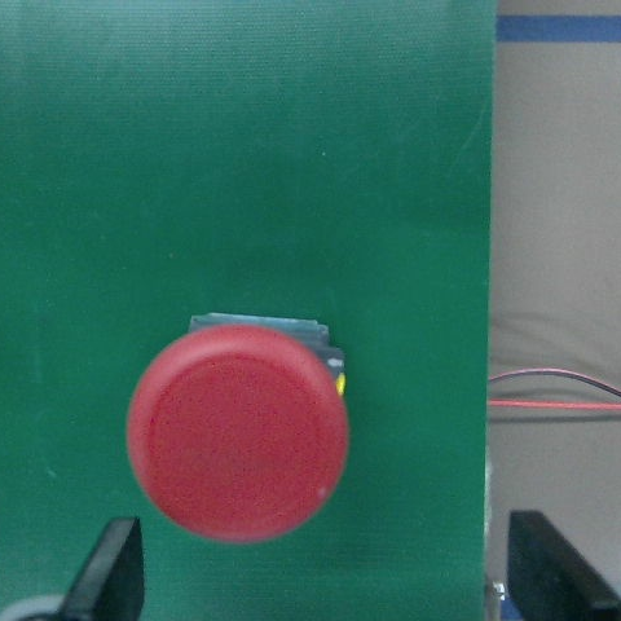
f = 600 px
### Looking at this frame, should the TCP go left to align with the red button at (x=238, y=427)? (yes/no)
yes

